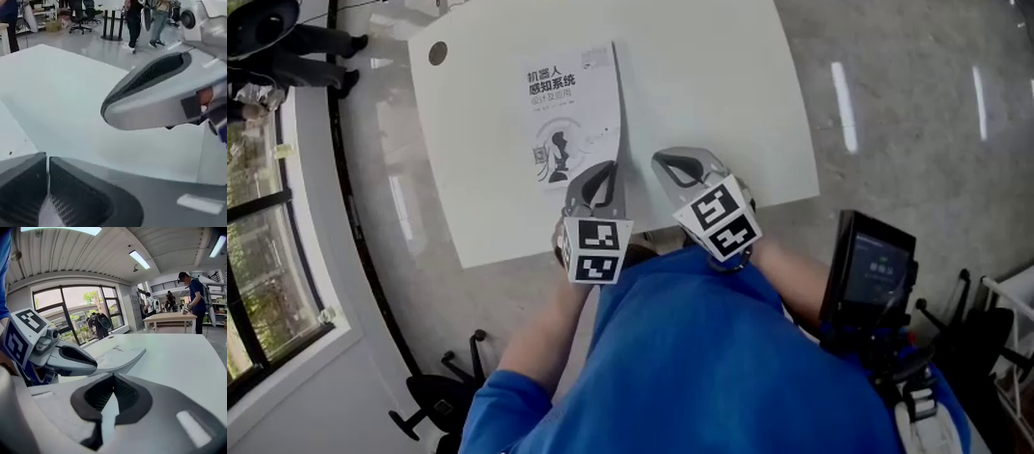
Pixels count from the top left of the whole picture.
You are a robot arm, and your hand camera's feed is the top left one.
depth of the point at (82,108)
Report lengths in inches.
11.2 inches or so.

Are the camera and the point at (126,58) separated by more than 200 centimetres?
yes

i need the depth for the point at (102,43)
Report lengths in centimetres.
The camera is 320.7 centimetres from the point at (102,43).

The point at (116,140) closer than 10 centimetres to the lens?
no

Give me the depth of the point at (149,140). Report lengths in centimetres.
It's about 26.6 centimetres away.

